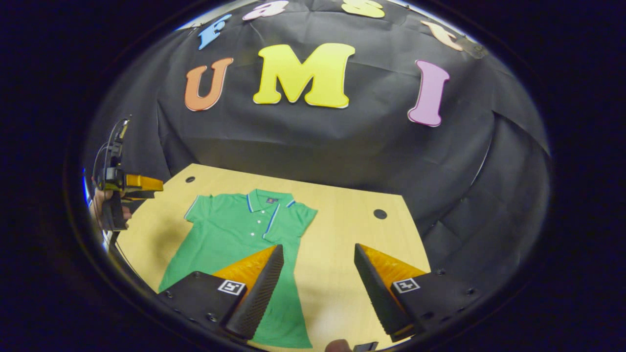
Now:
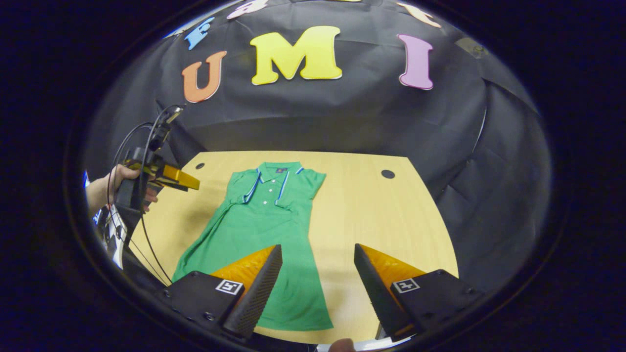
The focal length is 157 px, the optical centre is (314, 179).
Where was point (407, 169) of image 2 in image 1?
[400, 208]
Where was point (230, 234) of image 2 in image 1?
[215, 263]
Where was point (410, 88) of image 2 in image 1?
[417, 124]
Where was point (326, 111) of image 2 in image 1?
[326, 142]
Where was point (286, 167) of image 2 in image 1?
[277, 197]
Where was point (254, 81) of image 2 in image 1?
[255, 99]
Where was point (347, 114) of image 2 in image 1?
[347, 148]
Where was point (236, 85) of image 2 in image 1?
[237, 100]
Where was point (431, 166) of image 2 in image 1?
[423, 205]
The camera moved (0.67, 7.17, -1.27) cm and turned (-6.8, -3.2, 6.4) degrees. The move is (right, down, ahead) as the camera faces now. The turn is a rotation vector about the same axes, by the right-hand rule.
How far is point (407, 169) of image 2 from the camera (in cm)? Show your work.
Match in image 1: (400, 208)
Lens distortion: too large to triangulate
Depth ≈ 56.2 cm
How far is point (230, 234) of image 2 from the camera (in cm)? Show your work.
Match in image 1: (215, 263)
Lens distortion: too large to triangulate
Depth ≈ 34.2 cm
